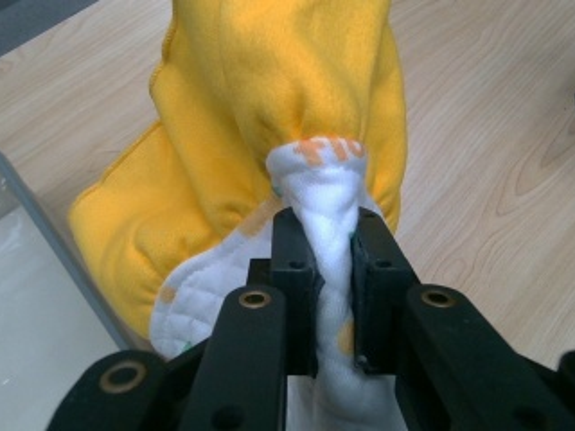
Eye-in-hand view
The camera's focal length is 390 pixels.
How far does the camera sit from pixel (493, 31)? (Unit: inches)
Approximately 16.0 inches.
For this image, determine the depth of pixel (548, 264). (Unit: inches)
Approximately 12.0 inches.
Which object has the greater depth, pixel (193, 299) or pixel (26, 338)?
Pixel (26, 338).
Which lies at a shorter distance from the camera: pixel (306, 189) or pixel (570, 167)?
Pixel (306, 189).
